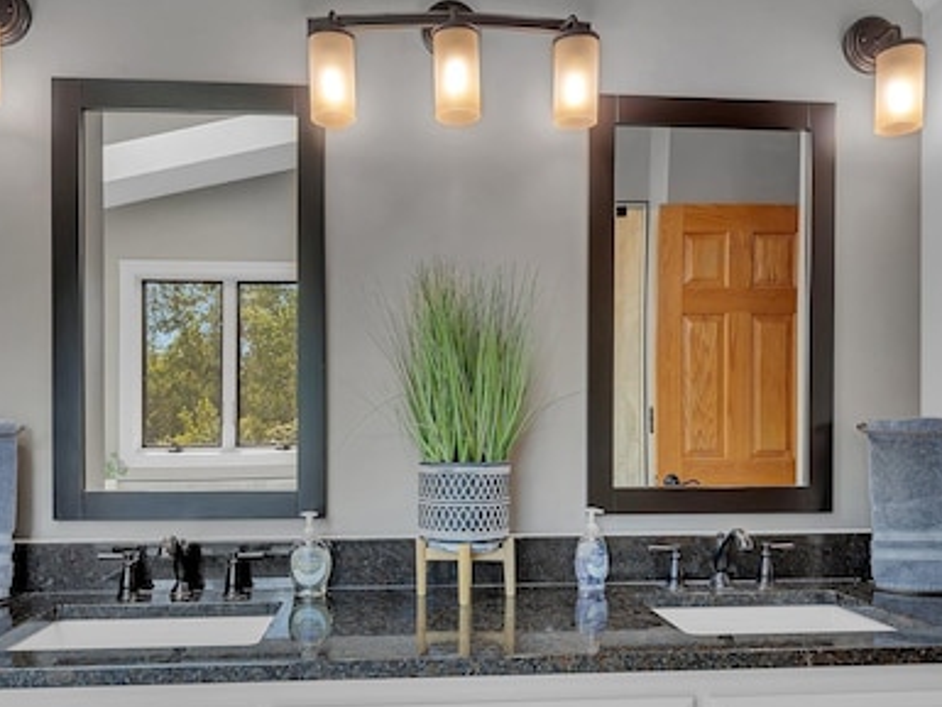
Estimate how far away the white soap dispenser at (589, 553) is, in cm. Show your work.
Edges: (591, 506), (591, 591)
Real size ≈ 17.2 cm
Size in the image = 591 - 506 = 85 px
Focal length ≈ 870 px
Depth = focal length · real size / size in the image = 870 · 17.2 / 85 = 176.0 cm
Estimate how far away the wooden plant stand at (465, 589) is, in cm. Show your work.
Edges: (465, 544), (465, 657)
Real size ≈ 22.9 cm
Size in the image = 657 - 544 = 113 px
Depth = focal length · real size / size in the image = 870 · 22.9 / 113 = 176.3 cm
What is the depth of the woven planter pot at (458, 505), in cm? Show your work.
Edges: (416, 503), (511, 503)
Real size ≈ 19.2 cm
Size in the image = 511 - 416 = 95 px
Depth = focal length · real size / size in the image = 870 · 19.2 / 95 = 175.8 cm
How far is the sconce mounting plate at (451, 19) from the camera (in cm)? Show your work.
Edges: (421, 40), (470, 6)
Real size ≈ 12.6 cm
Size in the image = √((470 - 421)² + (40 - 6)²) = 60 px
Depth = focal length · real size / size in the image = 870 · 12.6 / 60 = 182.7 cm
